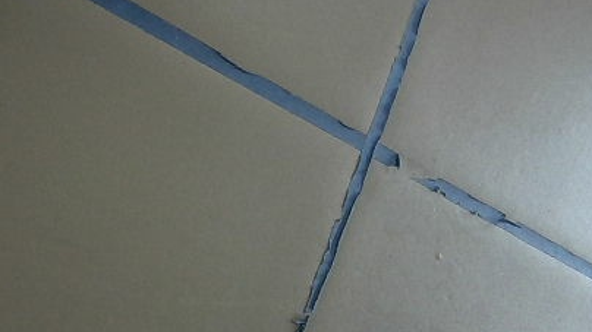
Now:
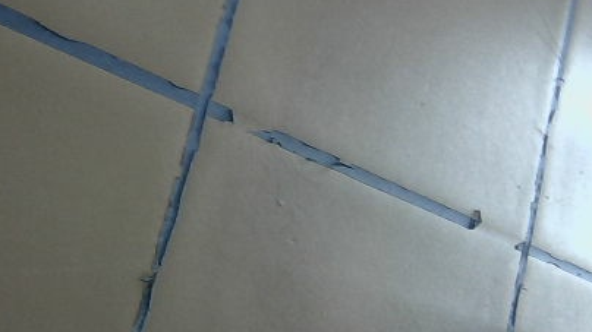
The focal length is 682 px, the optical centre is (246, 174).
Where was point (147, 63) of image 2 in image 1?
[319, 100]
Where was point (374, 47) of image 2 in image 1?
[552, 98]
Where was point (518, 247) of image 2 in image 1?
out of view
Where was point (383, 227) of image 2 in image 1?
[545, 293]
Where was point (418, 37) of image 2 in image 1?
out of view
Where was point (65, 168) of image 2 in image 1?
[230, 201]
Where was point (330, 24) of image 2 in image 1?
[507, 71]
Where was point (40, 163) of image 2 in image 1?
[207, 193]
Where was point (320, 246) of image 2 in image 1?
[476, 306]
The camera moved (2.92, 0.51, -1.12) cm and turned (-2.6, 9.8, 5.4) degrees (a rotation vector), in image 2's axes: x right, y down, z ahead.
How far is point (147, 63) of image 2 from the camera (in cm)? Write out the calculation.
Match in image 1: (319, 100)
Lens distortion: small
Without the rotation = (319, 100) rotated by (2.6, -9.8, -5.4) degrees = (193, 68)
Disparity in x = 193 - 147 = 46 px
Pixels from centre = 193 - 246 = -53 px
Depth = (focal length * move right - pixels from centre * move ahead) / disparity = (682 * 2.92 - (-53) * (-1.12)) / 46 = (1991.44 - 59.36) / 46 = 1932.08 / 46 = 42.0 cm
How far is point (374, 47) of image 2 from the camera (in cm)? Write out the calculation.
Match in image 1: (552, 98)
Lens distortion: small
Without the rotation = (552, 98) rotated by (2.6, -9.8, -5.4) degrees = (413, 50)
Disparity in x = 413 - 374 = 39 px
Pixels from centre = 413 - 246 = 167 px
Depth = (focal length * move right - pixels from centre * move ahead) / disparity = (682 * 2.92 - 167 * (-1.12)) / 39 = (1991.44 - (-187.04)) / 39 = 2178.48 / 39 = 55.9 cm
